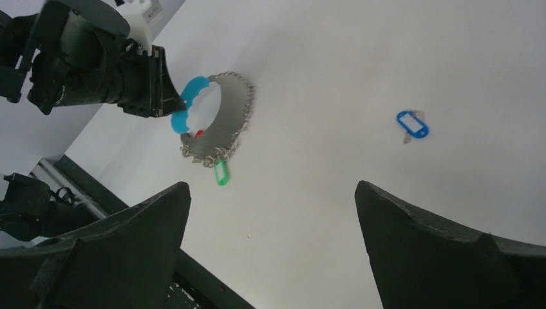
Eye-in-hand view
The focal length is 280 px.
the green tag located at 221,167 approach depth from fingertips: 19.7 centimeters
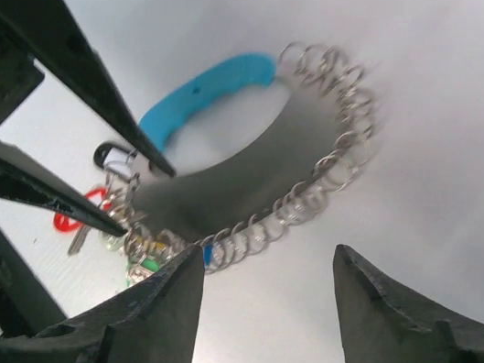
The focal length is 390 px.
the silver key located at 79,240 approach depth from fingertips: 7.6 centimeters
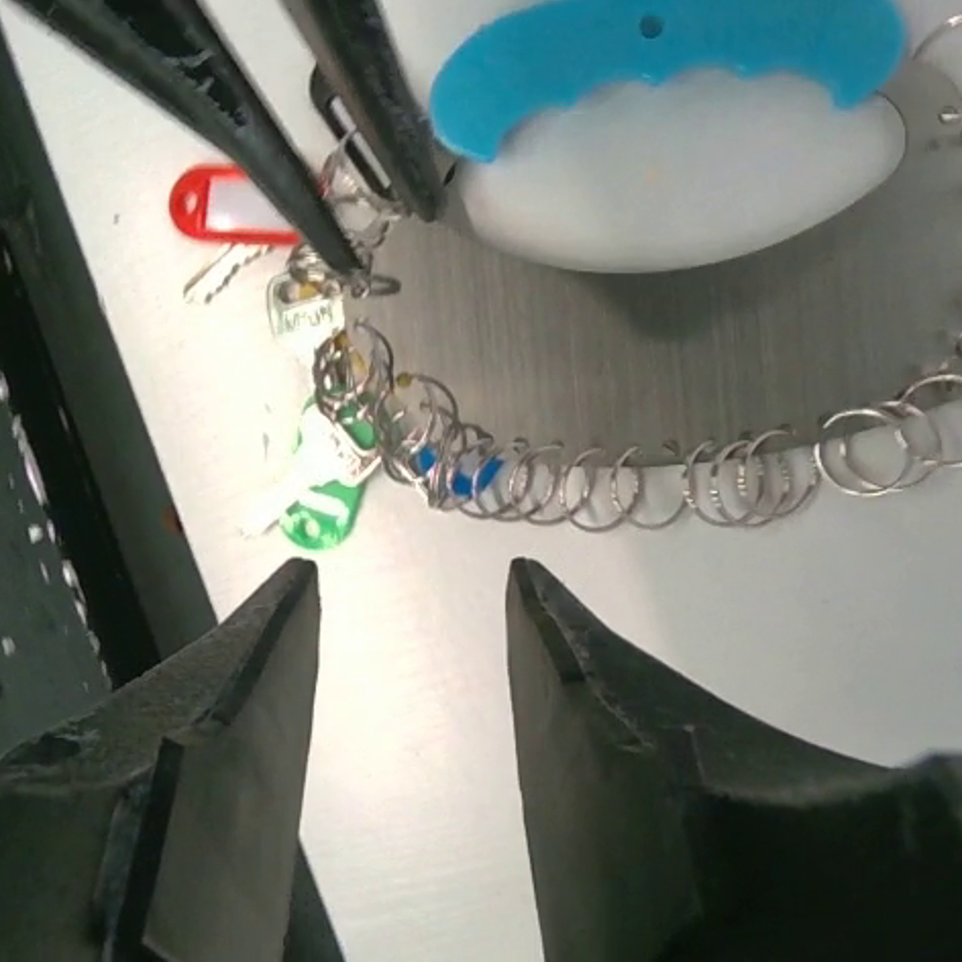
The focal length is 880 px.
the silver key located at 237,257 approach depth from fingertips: 13.0 centimeters
